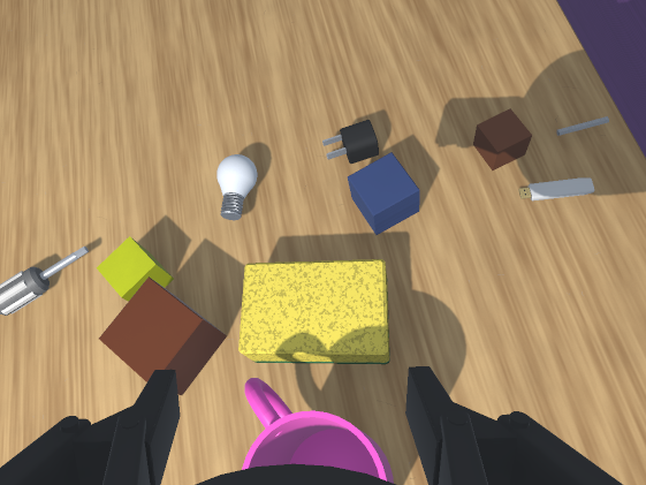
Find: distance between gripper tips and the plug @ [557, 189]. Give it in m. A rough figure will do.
0.31
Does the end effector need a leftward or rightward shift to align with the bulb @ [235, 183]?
left
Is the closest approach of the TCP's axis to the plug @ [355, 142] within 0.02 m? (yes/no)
no
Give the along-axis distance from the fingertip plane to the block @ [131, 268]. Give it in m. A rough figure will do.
0.23
